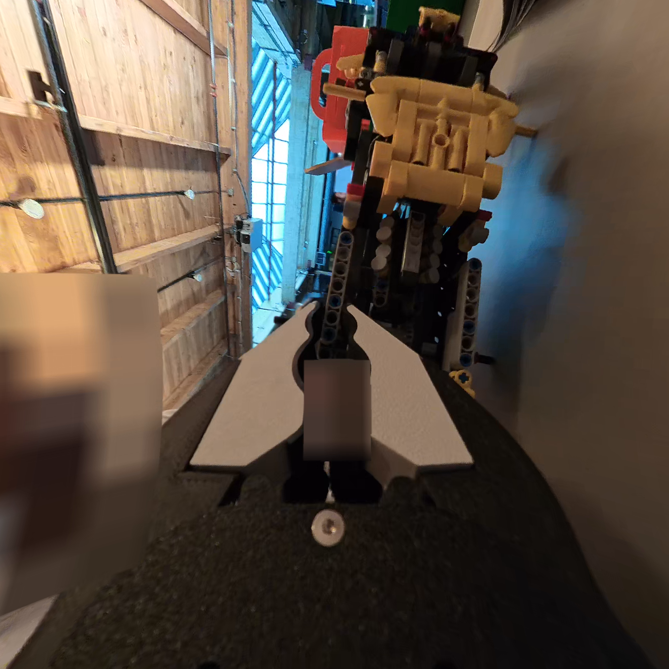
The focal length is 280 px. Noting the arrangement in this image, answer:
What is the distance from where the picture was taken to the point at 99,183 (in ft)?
9.403

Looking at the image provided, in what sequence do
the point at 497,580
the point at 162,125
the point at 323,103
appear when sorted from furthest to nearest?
the point at 162,125 > the point at 323,103 > the point at 497,580

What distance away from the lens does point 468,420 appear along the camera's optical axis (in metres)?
0.074

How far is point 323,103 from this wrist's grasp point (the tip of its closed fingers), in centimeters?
111.4

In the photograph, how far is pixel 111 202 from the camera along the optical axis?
3.058 meters

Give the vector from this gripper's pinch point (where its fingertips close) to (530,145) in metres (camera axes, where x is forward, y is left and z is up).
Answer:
(0.008, -0.113, 0.093)

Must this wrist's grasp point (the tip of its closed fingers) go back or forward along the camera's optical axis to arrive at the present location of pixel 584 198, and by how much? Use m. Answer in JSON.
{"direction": "back", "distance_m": 0.038}

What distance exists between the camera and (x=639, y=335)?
0.273ft

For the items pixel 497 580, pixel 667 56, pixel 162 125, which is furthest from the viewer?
pixel 162 125

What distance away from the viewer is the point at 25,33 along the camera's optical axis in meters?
2.059

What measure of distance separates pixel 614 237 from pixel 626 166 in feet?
0.083

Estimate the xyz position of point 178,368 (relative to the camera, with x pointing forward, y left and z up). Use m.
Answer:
(4.628, 2.577, -0.554)

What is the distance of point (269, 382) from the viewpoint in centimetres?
8.6

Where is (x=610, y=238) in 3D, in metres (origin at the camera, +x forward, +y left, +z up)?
(0.099, -0.097, 0.034)

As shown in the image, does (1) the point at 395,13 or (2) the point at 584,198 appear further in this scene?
(1) the point at 395,13

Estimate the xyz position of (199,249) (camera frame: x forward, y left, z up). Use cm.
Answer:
(482.2, 232.5, 146.4)

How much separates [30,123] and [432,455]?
3.602 metres

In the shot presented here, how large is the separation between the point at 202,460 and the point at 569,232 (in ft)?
0.519

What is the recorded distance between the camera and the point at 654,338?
0.259 ft

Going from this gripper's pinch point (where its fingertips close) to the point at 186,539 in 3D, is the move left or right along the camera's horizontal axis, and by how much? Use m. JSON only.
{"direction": "left", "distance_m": 0.025}

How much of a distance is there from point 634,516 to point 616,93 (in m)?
0.148

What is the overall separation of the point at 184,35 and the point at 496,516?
5.670 m

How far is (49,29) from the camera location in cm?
186.0

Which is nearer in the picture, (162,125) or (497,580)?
(497,580)

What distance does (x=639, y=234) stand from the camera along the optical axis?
89 mm
